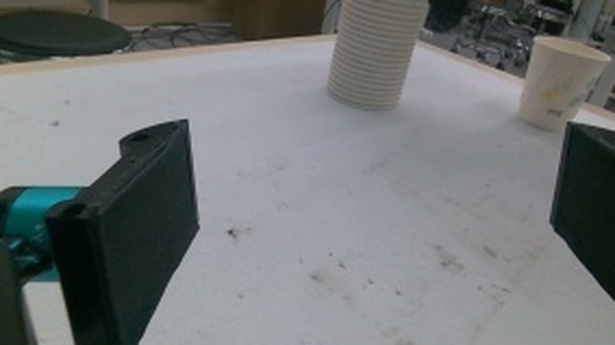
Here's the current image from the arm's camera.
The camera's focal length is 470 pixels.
If the image is split into two equal columns numbered 0 and 1 from the right, which holds the cup, column 0 or column 1?
A. column 1
B. column 0
Answer: B
If a hand at the photo's centre reaches for the cup, does it go left or right?
A. right
B. left
Answer: A
